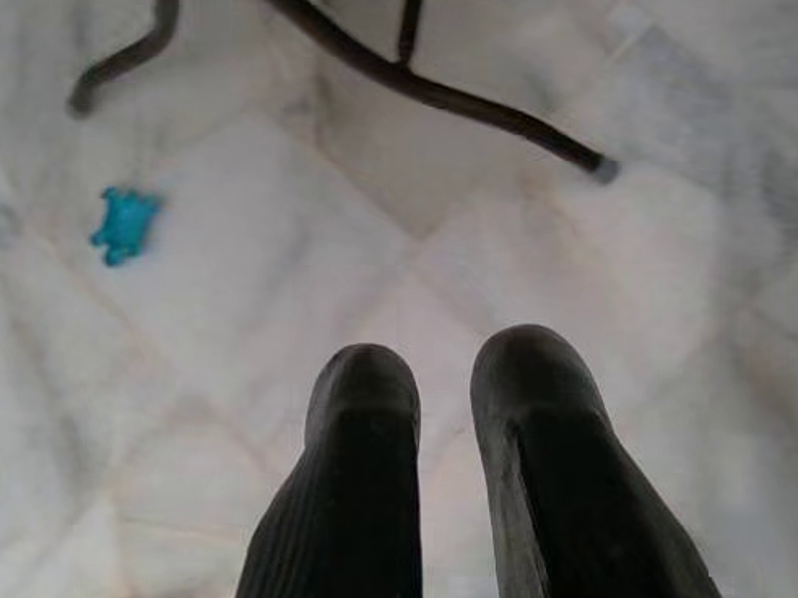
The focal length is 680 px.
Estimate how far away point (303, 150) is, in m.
0.773
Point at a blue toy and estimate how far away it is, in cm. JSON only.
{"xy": [130, 212], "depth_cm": 79.4}
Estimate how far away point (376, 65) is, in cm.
56.1
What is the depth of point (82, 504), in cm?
79.0
